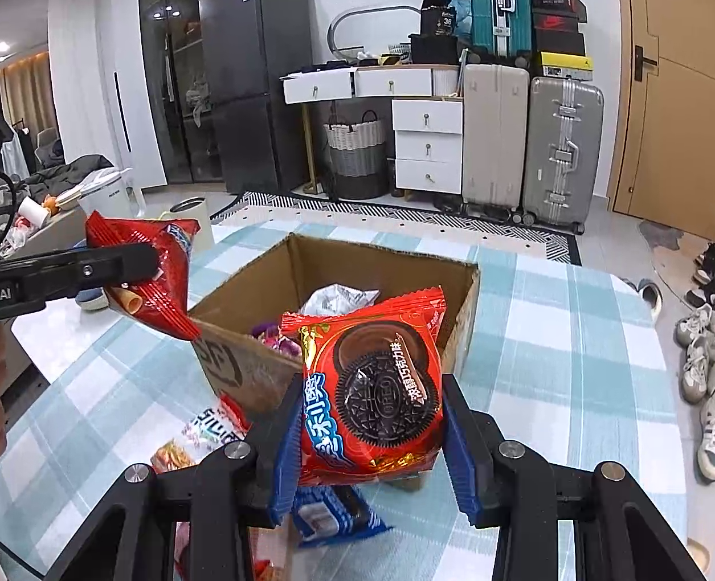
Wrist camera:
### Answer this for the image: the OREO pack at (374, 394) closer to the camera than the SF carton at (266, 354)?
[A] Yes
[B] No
A

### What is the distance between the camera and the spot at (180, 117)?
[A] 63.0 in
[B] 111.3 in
B

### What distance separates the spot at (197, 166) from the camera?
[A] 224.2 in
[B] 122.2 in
B

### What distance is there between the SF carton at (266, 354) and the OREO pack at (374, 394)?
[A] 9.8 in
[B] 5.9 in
B

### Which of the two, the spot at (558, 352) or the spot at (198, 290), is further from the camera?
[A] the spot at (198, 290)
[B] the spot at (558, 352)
A

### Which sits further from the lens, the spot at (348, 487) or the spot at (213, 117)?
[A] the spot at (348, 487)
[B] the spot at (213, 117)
B

